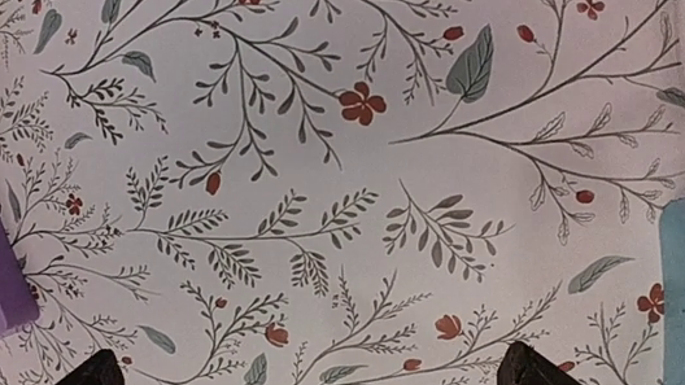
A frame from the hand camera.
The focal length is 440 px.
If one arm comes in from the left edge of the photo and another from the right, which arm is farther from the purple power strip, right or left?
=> right
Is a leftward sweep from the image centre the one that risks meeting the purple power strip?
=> yes
